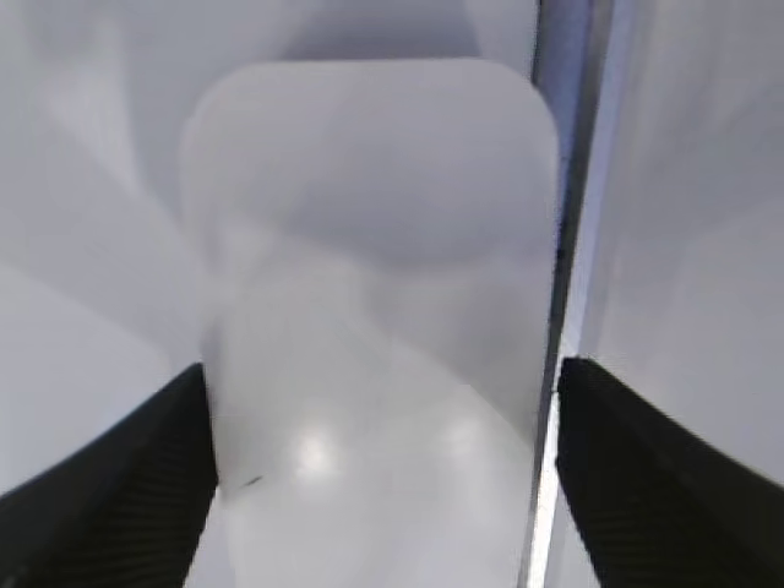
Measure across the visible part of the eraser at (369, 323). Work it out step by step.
Physical size ≈ 6.4 cm
Edges: (211, 323), (546, 323)
Size in the image = 546 - 211 = 335 px
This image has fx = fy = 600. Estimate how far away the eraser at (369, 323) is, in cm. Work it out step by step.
Depth = focal length × physical size / size in the image = 600 × 6.4 / 335 = 11.5 cm
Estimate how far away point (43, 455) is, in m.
0.162
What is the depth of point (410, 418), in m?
0.123
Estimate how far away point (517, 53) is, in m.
0.132
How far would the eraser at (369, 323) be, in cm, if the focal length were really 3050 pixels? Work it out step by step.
Depth = focal length × physical size / size in the image = 3050 × 6.4 / 335 = 58.3 cm
